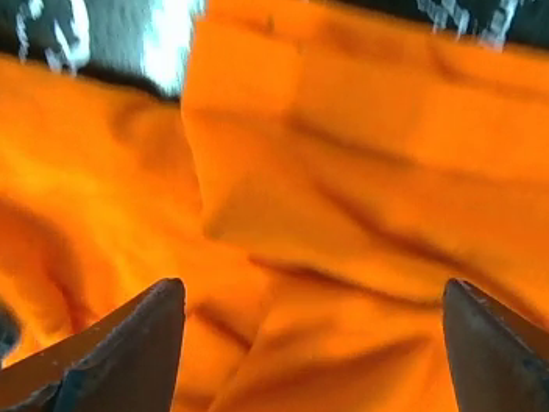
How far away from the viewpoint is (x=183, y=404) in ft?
0.622

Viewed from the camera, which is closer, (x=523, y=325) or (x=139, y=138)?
(x=523, y=325)

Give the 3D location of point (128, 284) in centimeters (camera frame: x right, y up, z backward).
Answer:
(-4.2, -2.3, -18.2)

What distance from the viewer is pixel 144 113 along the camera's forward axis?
160 millimetres

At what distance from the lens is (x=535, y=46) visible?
5.50 inches

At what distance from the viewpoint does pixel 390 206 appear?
15.2 cm

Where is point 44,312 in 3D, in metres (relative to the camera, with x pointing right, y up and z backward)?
(-0.065, -0.030, -0.176)

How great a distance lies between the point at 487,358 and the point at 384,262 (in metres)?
0.048

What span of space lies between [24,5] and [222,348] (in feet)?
0.354

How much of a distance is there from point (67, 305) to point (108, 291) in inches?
0.50

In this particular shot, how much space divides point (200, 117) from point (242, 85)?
1.3 cm

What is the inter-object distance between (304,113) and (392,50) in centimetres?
2.6

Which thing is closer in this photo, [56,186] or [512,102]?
[512,102]

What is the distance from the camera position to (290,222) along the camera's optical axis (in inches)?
6.05

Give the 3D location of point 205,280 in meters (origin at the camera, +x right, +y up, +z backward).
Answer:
(-0.020, -0.021, -0.178)

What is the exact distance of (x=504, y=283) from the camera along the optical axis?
15.0cm

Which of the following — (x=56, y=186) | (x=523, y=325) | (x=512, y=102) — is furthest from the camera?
(x=56, y=186)

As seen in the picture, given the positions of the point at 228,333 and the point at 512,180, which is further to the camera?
the point at 228,333

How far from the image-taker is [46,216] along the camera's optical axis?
0.567ft

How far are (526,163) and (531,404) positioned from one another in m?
0.077

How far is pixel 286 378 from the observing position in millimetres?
160

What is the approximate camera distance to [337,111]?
15.1 centimetres

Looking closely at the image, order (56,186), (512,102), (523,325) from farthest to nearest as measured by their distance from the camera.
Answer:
(56,186) → (512,102) → (523,325)
